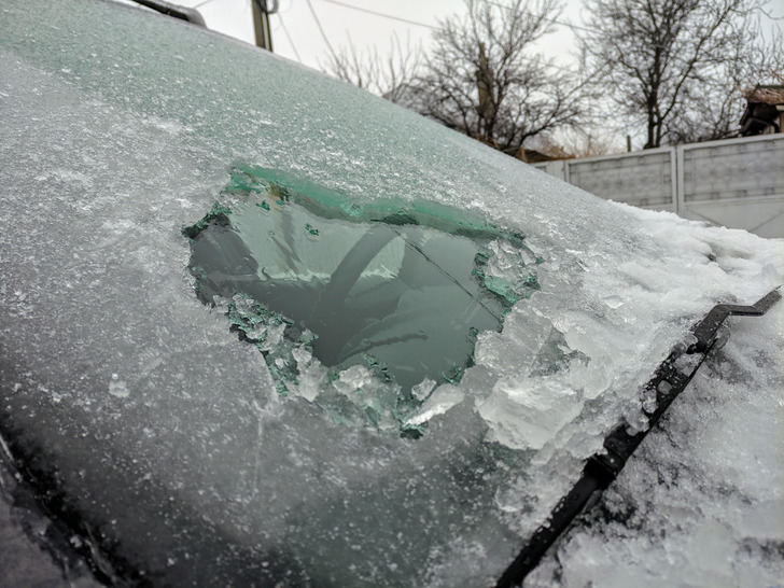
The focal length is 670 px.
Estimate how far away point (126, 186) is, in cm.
79.6
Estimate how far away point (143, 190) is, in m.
0.800
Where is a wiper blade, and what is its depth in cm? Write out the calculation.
Pixel: (627, 441)
Edge pixels: (502, 587), (773, 290)
Size in pixels = √((773 − 502)² + (587 − 290)²) = 402 px
Actual size ≈ 40.0 cm
Distance = focal length × actual size / size in pixels = 670 × 40.0 / 402 = 66.7 cm
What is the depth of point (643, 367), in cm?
75.3
